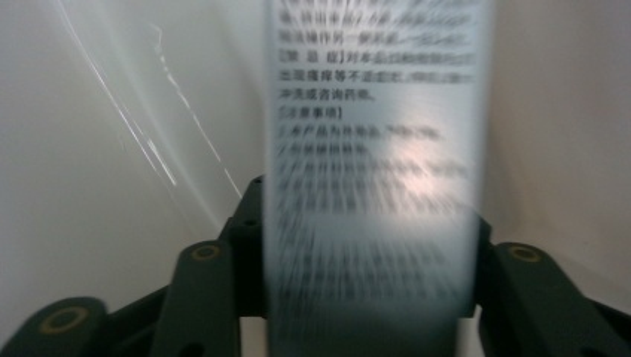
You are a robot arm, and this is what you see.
**Please report the distance between the lens and the printed pack @ 372,179. I need it in mm.**
Close to 64 millimetres.

**Compare pixel 143,173 with pixel 133,311: which one is closer to the camera?**
It's pixel 133,311.

**How far does pixel 604,116 lie from the point of view of this shot? I need it in mm.**
159 millimetres, roughly.

